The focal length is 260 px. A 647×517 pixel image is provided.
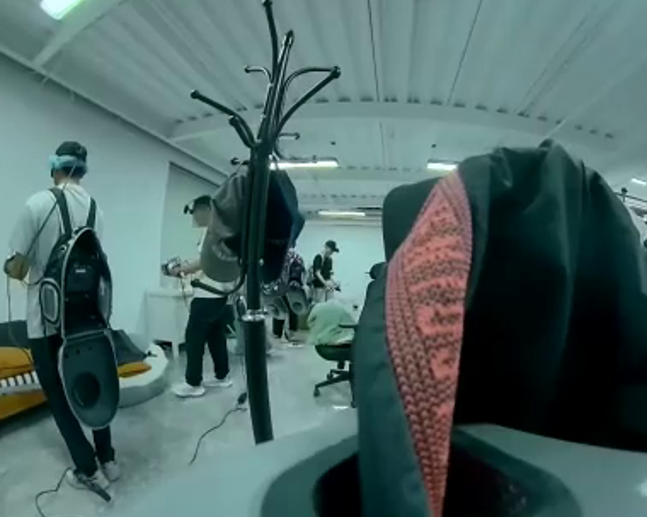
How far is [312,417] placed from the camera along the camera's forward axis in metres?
1.758

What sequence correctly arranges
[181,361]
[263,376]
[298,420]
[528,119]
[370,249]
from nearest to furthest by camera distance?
[263,376] < [298,420] < [528,119] < [181,361] < [370,249]

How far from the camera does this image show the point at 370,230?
4.241m

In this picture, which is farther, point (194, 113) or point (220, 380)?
point (194, 113)

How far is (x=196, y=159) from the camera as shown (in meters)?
3.902

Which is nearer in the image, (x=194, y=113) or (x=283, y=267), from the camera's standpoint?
(x=283, y=267)

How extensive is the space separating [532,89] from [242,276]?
9.313 feet

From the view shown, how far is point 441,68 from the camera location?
1866 millimetres

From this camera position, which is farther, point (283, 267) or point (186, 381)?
point (186, 381)

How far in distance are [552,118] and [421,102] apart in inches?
58.23

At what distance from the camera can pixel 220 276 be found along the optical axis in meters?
0.694

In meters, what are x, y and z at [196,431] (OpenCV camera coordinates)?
(-0.953, 1.134, 1.575)

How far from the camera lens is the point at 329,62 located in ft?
6.830

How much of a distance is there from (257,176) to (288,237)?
0.524ft

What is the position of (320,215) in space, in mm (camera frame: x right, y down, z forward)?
(-55, -732, 4447)

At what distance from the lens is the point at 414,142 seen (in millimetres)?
3211

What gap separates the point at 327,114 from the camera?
8.745 ft

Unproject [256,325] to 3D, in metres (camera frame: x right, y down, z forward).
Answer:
(-0.160, 0.152, 0.603)

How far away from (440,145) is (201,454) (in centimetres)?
401.6

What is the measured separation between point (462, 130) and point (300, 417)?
3.462 m

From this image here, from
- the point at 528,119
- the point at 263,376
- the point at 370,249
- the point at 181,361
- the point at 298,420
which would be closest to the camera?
the point at 263,376

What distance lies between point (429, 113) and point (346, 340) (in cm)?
241.3

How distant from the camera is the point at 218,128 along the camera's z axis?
3.028 m
